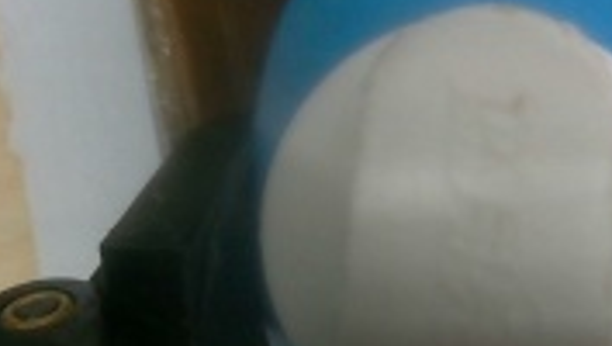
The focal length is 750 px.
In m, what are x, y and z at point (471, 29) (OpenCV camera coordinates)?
(0.017, -0.014, 0.074)

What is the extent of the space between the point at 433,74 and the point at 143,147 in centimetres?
24.2

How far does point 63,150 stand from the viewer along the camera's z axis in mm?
313

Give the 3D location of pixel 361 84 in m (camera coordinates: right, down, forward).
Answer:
(0.006, -0.009, 0.075)

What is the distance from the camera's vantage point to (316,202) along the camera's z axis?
0.250 ft

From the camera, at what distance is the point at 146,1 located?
116 mm

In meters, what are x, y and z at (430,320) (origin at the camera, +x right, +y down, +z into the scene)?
(0.012, 0.014, 0.074)

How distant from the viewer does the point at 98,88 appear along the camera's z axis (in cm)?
30.4

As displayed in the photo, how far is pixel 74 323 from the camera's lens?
0.238 feet

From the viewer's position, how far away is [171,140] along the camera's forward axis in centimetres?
9.9

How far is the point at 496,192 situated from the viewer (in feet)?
0.233

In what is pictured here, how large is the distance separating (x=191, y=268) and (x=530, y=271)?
1.29 inches

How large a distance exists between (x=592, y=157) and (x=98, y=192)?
0.869ft

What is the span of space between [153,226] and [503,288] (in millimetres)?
35

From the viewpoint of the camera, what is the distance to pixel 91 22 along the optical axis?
0.301m

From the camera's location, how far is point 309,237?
0.077 metres
